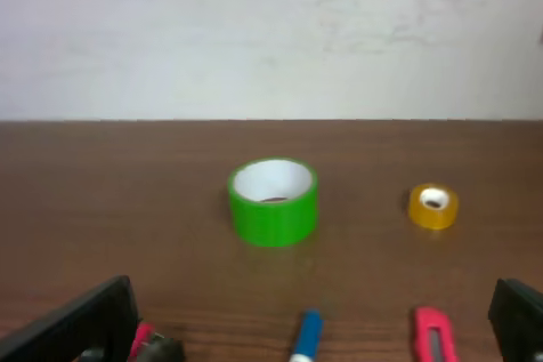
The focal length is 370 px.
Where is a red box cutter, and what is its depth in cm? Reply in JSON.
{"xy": [435, 342], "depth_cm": 26.0}
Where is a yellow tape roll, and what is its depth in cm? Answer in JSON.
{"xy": [435, 200], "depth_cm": 41.2}
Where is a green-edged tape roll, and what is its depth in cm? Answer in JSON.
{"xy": [272, 183], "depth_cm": 41.9}
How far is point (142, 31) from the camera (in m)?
0.572
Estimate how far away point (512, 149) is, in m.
0.533
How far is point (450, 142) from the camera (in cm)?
55.3
